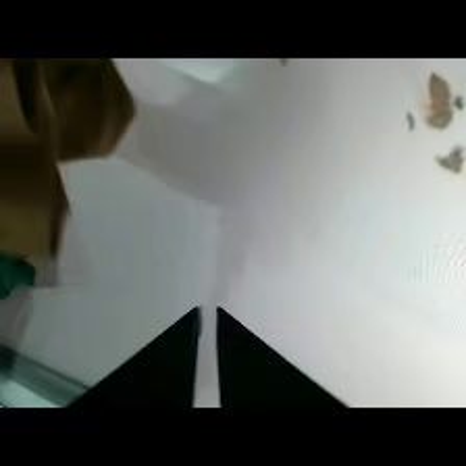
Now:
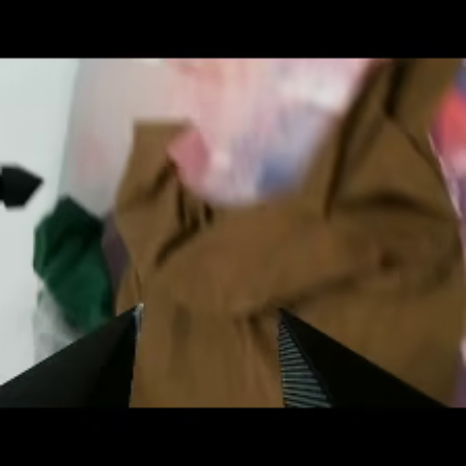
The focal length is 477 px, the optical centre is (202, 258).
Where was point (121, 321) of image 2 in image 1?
on the gripper
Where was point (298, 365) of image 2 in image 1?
on the gripper
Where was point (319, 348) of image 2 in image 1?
on the gripper
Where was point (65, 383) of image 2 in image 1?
on the gripper
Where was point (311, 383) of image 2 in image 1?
on the gripper
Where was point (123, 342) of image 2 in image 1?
on the gripper
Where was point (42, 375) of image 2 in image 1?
on the gripper
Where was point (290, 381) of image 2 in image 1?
on the gripper
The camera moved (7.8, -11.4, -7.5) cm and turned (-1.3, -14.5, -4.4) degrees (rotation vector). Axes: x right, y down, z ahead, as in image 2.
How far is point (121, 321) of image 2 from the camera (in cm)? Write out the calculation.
Match in image 1: it moves with the camera, so can't triangulate
Depth ≈ 14.9 cm
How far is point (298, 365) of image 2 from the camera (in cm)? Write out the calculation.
Match in image 1: it moves with the camera, so can't triangulate
Depth ≈ 14.0 cm
